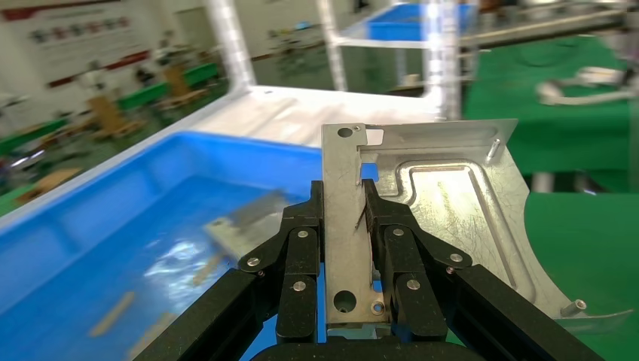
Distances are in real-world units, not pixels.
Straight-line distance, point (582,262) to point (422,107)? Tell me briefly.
Around 15.3 in, point to point.
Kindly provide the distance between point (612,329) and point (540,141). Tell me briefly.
Approximately 32.4 in.
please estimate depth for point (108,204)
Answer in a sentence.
Its depth is about 16.1 in.
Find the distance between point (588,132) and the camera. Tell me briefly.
Close to 41.9 in.
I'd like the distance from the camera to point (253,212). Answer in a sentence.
The depth is 16.1 in.
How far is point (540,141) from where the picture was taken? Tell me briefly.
Estimated at 43.9 in.
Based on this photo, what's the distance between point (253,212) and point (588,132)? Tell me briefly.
Somewhere around 46.5 in.
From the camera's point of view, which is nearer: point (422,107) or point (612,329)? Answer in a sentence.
Point (612,329) is closest.
